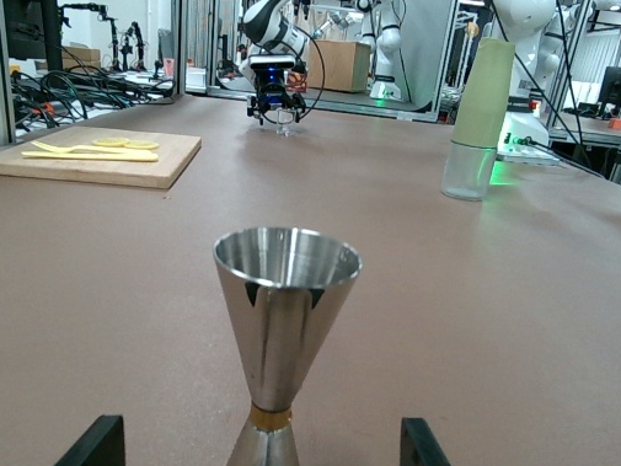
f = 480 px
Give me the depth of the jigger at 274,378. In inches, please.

about 6 in

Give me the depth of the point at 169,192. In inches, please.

about 24 in

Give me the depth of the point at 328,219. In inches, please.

about 23 in

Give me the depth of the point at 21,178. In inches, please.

about 23 in

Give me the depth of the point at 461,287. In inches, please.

about 17 in

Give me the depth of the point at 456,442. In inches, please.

about 10 in

